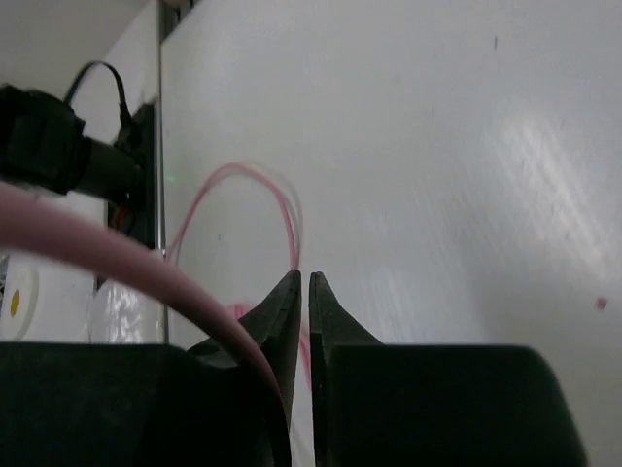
Prompt: How far away does point (x=330, y=154) sit from the point where this was shot? Answer in cm.
Response: 27.5 centimetres

Prompt: How far is point (x=23, y=279) from me, looking through this camera? Answer in cm.
Response: 61.0 centimetres

Prompt: When you look at this picture and think about how far things are from the camera, which would you say is nearer, point (x=458, y=147) or point (x=205, y=89)?
Response: point (x=458, y=147)

Prompt: If you measured straight from point (x=23, y=279) to point (x=476, y=112) with a ruler, what would you get? Answer in cm.
Response: 70.6 centimetres

